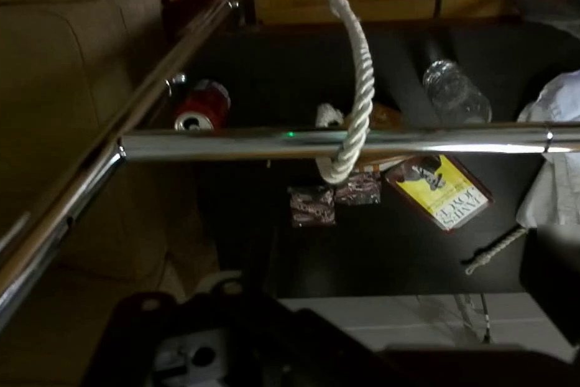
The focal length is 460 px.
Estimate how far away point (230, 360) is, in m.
0.12
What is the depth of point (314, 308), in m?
1.47
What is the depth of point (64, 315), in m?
0.89
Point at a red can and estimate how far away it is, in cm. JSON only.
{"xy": [202, 112], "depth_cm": 63.3}
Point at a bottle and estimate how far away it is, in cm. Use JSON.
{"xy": [460, 101], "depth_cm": 59.7}
